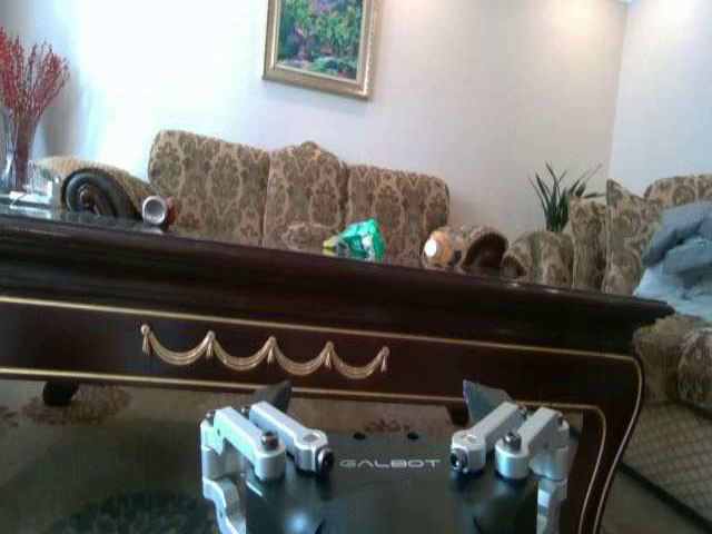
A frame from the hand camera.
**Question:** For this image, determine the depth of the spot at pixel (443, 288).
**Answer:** 72 centimetres

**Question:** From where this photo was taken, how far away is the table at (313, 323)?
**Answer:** 71 centimetres

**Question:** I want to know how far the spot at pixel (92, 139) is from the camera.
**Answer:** 251 centimetres

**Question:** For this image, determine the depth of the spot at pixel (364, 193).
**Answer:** 254 centimetres

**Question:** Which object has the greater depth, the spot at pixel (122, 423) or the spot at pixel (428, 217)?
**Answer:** the spot at pixel (428, 217)

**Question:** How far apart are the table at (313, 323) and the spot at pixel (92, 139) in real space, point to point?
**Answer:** 265 centimetres

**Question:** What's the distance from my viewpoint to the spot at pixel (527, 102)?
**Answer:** 306 centimetres

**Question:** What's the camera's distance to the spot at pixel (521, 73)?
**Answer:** 303 centimetres

